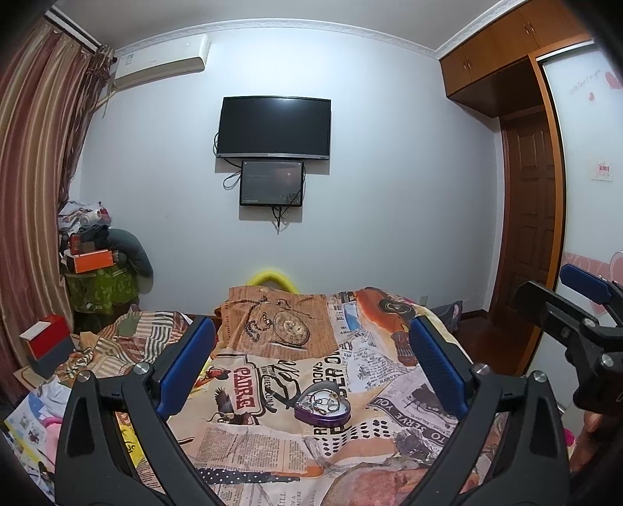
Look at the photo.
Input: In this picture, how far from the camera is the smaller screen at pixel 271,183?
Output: 1.438 meters.
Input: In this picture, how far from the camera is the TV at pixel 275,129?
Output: 1.382 meters.
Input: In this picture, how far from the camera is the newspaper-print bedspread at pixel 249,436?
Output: 0.299 meters.
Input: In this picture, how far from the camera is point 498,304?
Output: 1.728 meters.
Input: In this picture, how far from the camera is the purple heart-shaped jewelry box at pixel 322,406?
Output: 0.378 meters.
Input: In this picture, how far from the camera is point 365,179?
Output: 1.589 meters.
